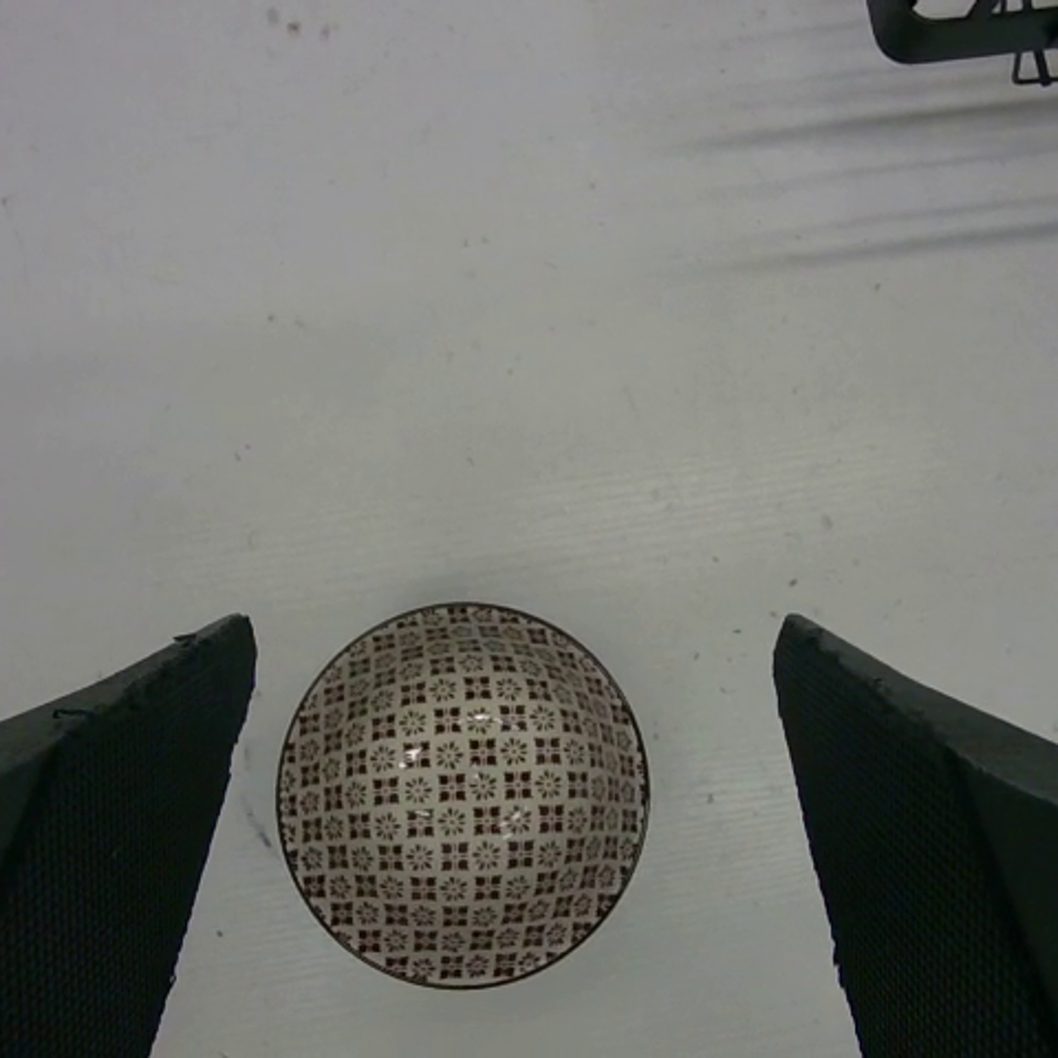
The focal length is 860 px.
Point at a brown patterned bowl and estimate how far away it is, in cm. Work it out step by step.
Location: (466, 781)
Opposite edges: (462, 605), (462, 988)
Size in the image = 988 - 605 = 383 px
True size ~ 11.6 cm
Distance from the camera = focal length * true size / size in the image = 860 * 11.6 / 383 = 26.0 cm
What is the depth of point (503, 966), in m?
0.260
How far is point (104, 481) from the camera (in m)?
0.347
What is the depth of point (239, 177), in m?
0.365
